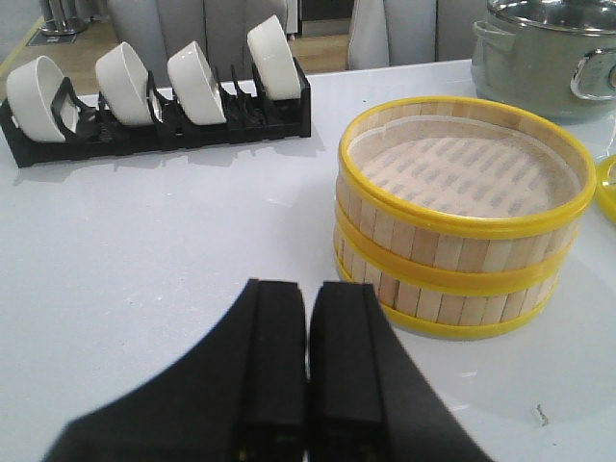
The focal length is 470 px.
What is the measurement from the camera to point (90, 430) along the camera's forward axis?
2.49 inches

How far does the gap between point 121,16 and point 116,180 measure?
89.4cm

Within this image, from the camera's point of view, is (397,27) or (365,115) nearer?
(365,115)

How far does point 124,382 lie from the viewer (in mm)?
381

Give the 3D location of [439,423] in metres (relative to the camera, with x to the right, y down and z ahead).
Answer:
(0.019, 0.032, 0.071)

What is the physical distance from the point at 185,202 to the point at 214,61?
3.361 feet

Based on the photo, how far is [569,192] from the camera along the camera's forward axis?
41.2 cm

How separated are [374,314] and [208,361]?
0.037m

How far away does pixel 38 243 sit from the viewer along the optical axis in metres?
0.512

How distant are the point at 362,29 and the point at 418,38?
16.4 centimetres

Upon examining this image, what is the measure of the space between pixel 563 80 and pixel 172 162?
0.560 metres

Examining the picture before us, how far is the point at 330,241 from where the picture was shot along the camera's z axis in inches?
20.38

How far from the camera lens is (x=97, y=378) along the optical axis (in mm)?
384

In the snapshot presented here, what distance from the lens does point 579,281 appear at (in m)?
0.467

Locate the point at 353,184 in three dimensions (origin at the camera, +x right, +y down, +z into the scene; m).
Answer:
(0.038, -0.021, 0.394)

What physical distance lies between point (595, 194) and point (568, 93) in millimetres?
190

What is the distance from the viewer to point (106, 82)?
61.8 centimetres

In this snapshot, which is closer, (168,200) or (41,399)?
(41,399)

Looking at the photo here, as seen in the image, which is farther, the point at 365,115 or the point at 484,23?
the point at 484,23

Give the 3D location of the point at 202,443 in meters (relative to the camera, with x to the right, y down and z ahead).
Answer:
(-0.014, 0.031, 0.062)

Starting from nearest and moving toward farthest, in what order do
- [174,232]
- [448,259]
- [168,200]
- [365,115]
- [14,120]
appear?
[448,259] < [365,115] < [174,232] < [168,200] < [14,120]

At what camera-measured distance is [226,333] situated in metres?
0.088

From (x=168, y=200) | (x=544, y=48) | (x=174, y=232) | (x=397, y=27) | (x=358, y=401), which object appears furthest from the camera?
(x=397, y=27)
